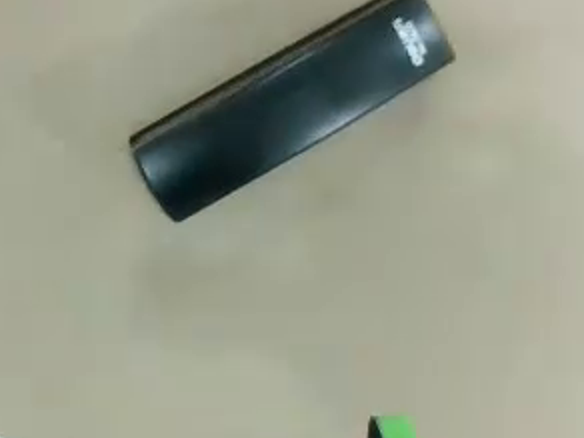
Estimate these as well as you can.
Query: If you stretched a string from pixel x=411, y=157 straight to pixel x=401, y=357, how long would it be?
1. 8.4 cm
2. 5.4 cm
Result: 1
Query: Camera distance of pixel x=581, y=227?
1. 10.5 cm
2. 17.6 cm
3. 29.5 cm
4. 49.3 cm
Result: 3
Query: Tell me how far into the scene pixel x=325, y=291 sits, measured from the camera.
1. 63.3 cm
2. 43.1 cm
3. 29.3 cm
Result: 3
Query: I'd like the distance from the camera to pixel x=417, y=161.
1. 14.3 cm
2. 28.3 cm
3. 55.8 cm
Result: 2
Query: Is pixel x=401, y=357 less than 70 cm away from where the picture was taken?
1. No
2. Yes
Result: 2
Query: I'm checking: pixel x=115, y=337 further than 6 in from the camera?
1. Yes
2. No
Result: 1
